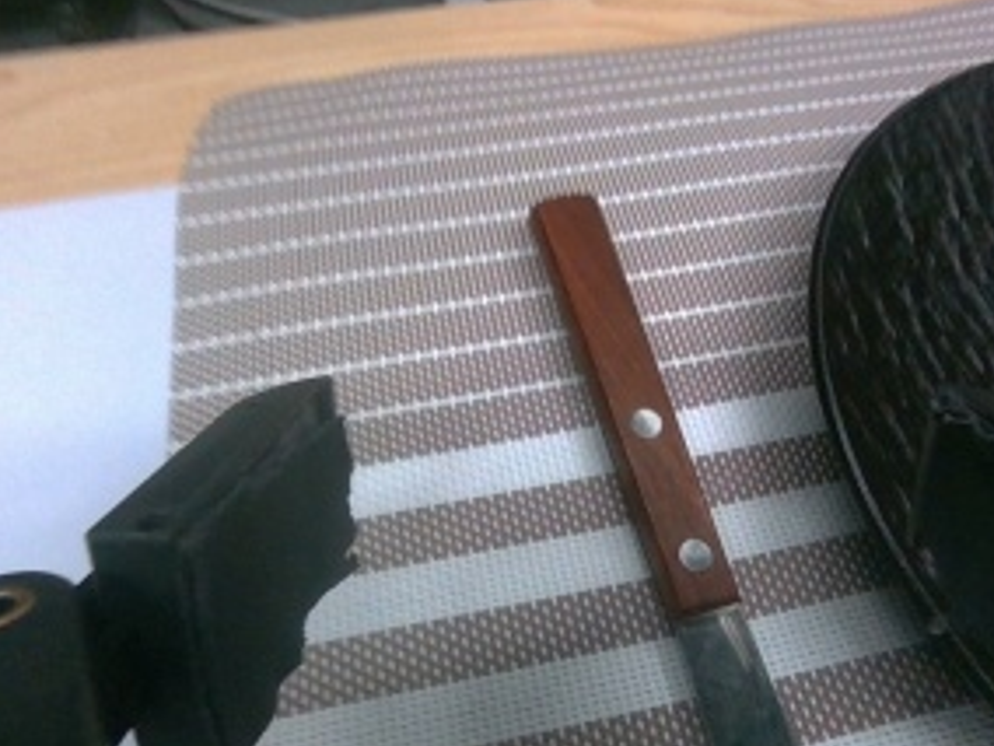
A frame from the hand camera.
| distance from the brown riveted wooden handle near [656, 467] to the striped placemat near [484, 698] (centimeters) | 5.2 |
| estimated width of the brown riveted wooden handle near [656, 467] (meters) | 0.013 |
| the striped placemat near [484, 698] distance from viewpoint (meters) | 0.131 |
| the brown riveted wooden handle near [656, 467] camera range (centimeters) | 14.4 |
